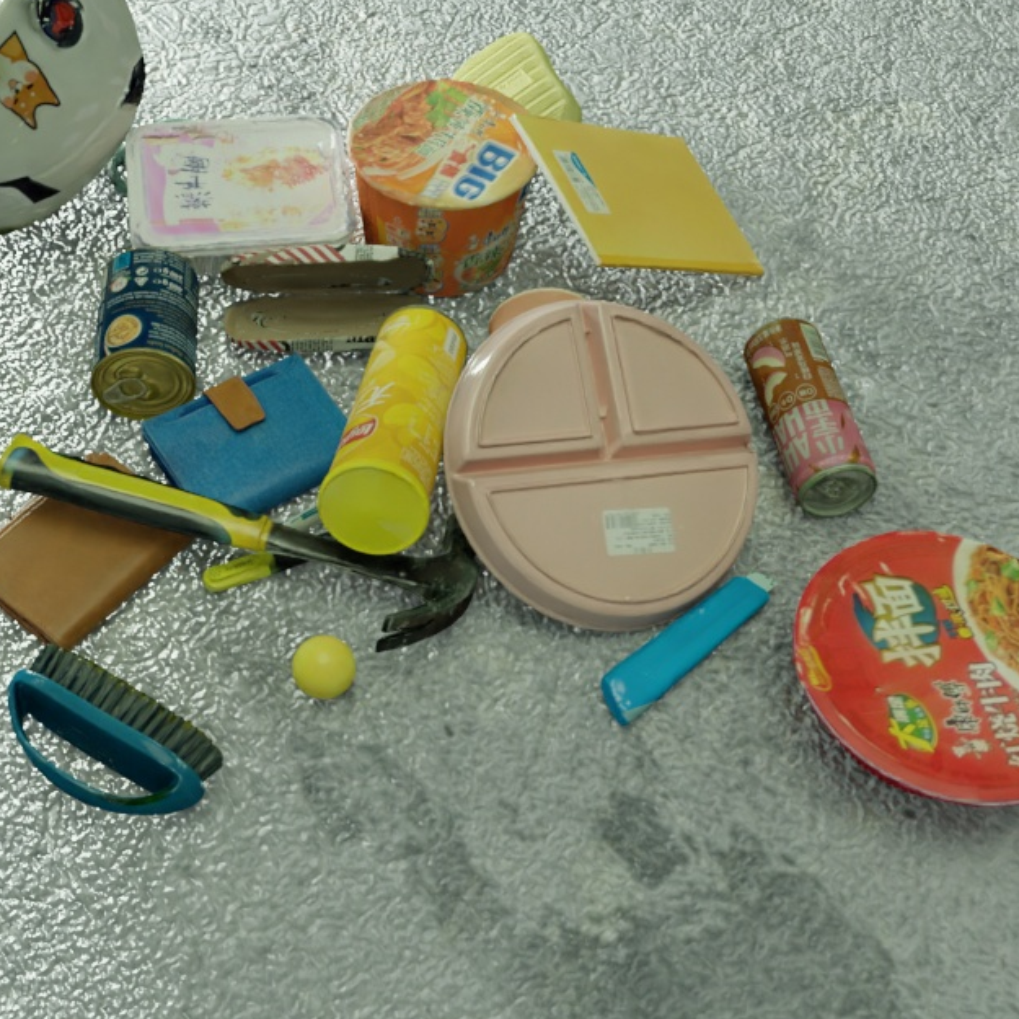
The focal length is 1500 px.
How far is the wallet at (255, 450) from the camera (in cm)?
106.4
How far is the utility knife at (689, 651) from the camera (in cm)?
97.8
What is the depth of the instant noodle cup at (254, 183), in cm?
118.4
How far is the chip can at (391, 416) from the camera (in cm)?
101.8
